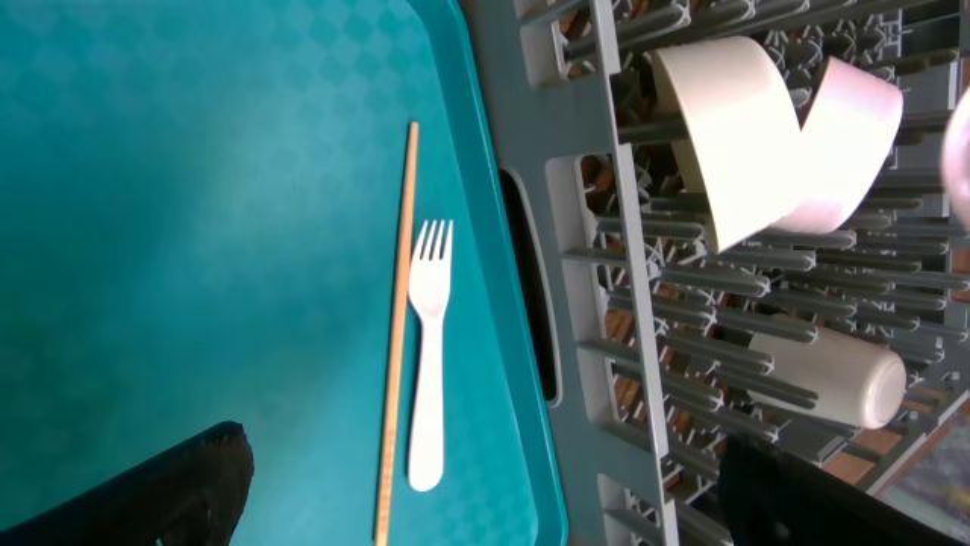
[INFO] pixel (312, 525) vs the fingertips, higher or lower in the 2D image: lower
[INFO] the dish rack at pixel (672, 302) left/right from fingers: right 11 cm
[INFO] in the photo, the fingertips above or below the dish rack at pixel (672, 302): below
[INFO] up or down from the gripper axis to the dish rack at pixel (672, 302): down
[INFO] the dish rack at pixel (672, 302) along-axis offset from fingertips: 18 cm
